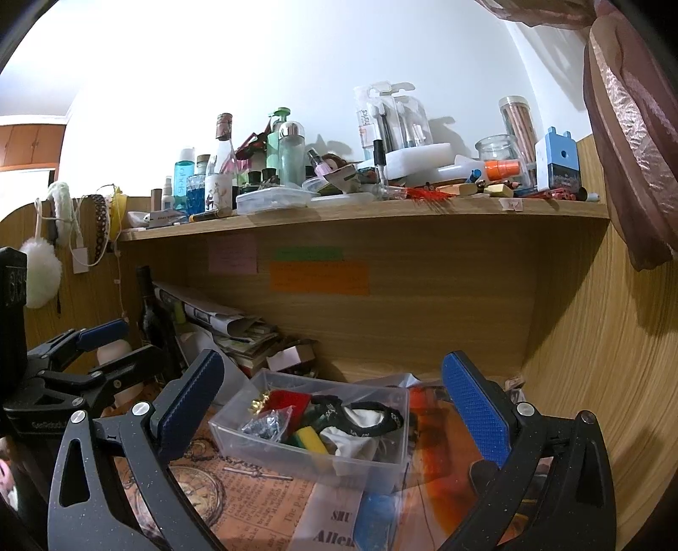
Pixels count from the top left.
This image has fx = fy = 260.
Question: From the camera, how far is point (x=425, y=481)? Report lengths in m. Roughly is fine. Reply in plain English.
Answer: Measured from the camera, point (x=425, y=481) is 0.26 meters away.

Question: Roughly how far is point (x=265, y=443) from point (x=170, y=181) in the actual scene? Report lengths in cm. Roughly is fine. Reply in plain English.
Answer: Measured point to point, point (x=265, y=443) and point (x=170, y=181) are 49 centimeters apart.

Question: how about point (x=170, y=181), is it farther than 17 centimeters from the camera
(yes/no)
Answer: Yes.

